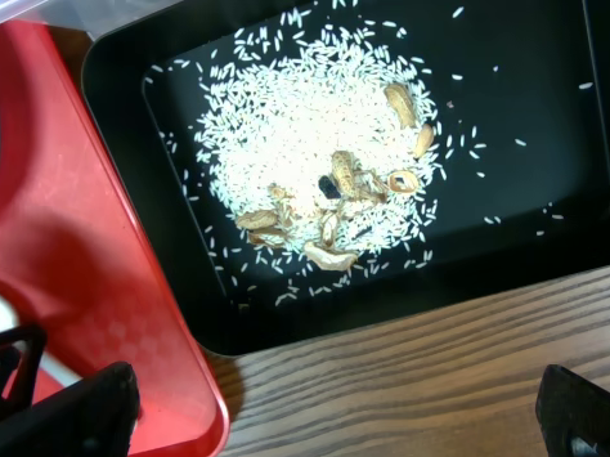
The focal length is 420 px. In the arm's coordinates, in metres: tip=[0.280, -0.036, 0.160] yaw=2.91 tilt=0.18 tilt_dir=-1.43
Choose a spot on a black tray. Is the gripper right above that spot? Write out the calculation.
Black tray: pixel (591, 173)
Going straight down, the gripper lands at: (356, 219)
Gap right in the image ≈ 0.134 m
Gap up in the image ≈ 0.030 m
Image right, in the arm's axes = (cos(yaw), sin(yaw)) = (cos(2.91), sin(2.91)) = (-0.973, 0.230)
Image up, in the arm's axes = (-sin(yaw), cos(yaw)) = (-0.230, -0.973)
Move = gap right × image right + gap up × image up = 0.134 × (-0.973, 0.230) + 0.030 × (-0.230, -0.973) = (-0.137, 0.002) m
Goal = tip + move = (0.280, -0.036) + (-0.137, 0.002) = (0.143, -0.034) m
Distance to move = √((-0.137)² + 0.002²) = 0.137 m
Lined up (within 0.02 m)? 0.137 ≥ 0.02, so no
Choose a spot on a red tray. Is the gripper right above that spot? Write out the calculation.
Red tray: pixel (48, 245)
Going straight down, the gripper lands at: (356, 219)
Gap right in the image ≈ -0.210 m
Gap up in the image ≈ -0.026 m
Image right, in the arm's axes = (cos(yaw), sin(yaw)) = (cos(2.91), sin(2.91)) = (-0.973, 0.230)
Image up, in the arm's axes = (-sin(yaw), cos(yaw)) = (-0.230, -0.973)
Move = gap right × image right + gap up × image up = -0.210 × (-0.973, 0.230) + (-0.026) × (-0.230, -0.973) = (0.210, -0.023) m
Goal = tip + move = (0.280, -0.036) + (0.210, -0.023) = (0.490, -0.059) m
Distance to move = √(0.210² + (-0.023)²) = 0.211 m
Lined up (within 0.02 m)? 0.211 ≥ 0.02, so no
